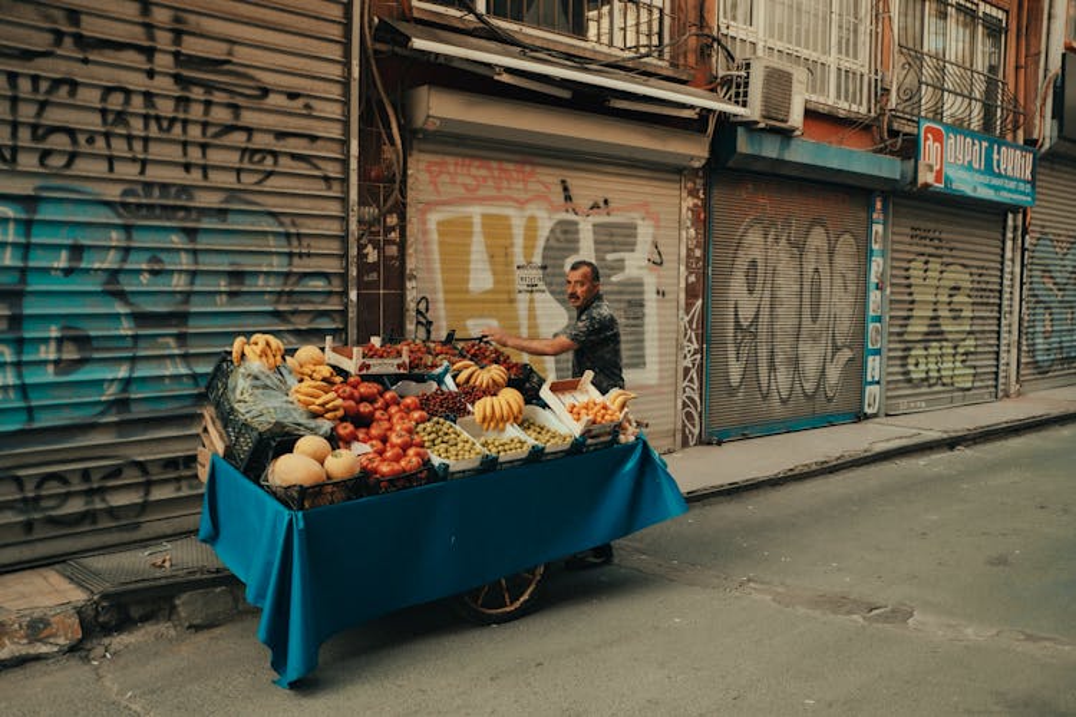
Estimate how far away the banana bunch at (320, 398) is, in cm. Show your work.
Edge pixels: (293, 386), (343, 414)
Physical span ≈ 33.0 cm
Apparent span = sqrt((343 - 293)^2 + (414 - 386)^2) = 57 px
Focal length ≈ 910 px
Depth = focal length * physical span / apparent span = 910 * 33.0 / 57 = 526.8 cm
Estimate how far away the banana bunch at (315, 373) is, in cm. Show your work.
Edge pixels: (288, 368), (344, 377)
Physical span ≈ 35.4 cm
Apparent span = sqrt((344 - 288)^2 + (377 - 368)^2) = 57 px
Depth = focal length * physical span / apparent span = 910 * 35.4 / 57 = 565.2 cm
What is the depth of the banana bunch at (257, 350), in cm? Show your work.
Edge pixels: (231, 352), (284, 352)
Physical span ≈ 33.3 cm
Apparent span = 284 - 231 = 53 px
Depth = focal length * physical span / apparent span = 910 * 33.3 / 53 = 571.8 cm
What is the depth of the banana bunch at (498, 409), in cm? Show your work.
Edge pixels: (472, 409), (524, 409)
Physical span ≈ 31.5 cm
Apparent span = 524 - 472 = 52 px
Depth = focal length * physical span / apparent span = 910 * 31.5 / 52 = 551.2 cm
